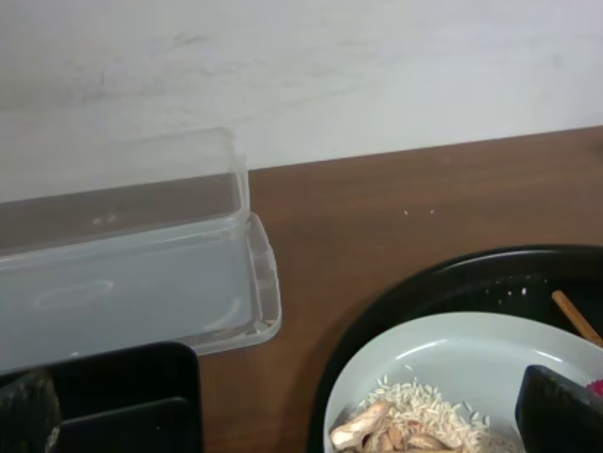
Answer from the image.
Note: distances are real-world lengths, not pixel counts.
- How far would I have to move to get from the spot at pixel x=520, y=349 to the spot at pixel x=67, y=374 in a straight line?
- 28.5 centimetres.
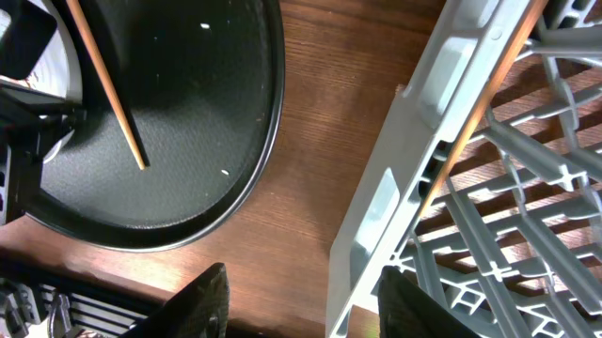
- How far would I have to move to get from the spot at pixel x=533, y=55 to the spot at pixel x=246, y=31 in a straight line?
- 18.9 centimetres.
